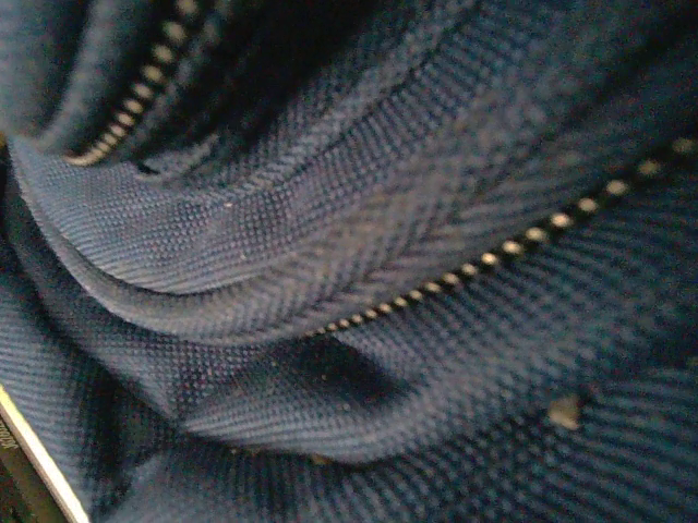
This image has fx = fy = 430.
Between pixel <51, 483> and pixel <63, 503>, what's the distance, in centimetres?
About 1.5 centimeters.
Pixel <36, 457> — depth, in centimetres?
About 22.4 centimeters.
Checking: how far is pixel <398, 422> from pixel <36, 457>, in centimetres?
About 24.8 centimeters.
Need depth of pixel <51, 483> from the camera. (Unit: centimetres)
About 21.7 centimeters.
Let me know the depth of pixel <434, 433>. (Unit: centimetres)
About 6.4 centimeters.
Checking: how far is pixel <39, 474> from my camera right now, in centimetres?
About 22.1 centimeters.
Of the two, pixel <63, 503> and pixel <398, 422>, which is closest to the camera?
Pixel <398, 422>.
